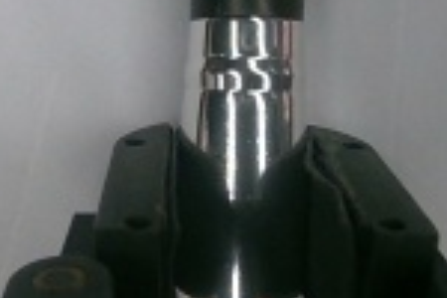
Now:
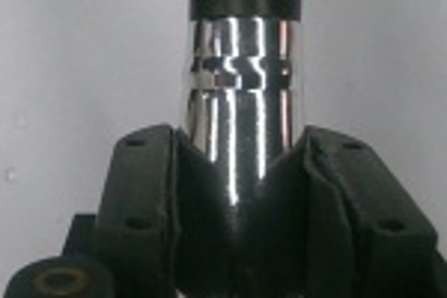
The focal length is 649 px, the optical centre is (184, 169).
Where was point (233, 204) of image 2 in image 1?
moved
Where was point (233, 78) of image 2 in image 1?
moved
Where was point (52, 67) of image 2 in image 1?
out of view
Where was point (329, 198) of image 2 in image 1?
on the gripper
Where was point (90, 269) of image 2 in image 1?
on the gripper
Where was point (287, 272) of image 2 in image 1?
on the gripper
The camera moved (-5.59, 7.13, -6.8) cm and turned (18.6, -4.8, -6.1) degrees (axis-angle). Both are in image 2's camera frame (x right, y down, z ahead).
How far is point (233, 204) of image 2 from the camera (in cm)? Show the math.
Same point in image 1: it moved, so can't triangulate
Estimated depth ≈ 8.2 cm
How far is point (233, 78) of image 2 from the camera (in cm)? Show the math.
Same point in image 1: it moved, so can't triangulate
Estimated depth ≈ 8.2 cm
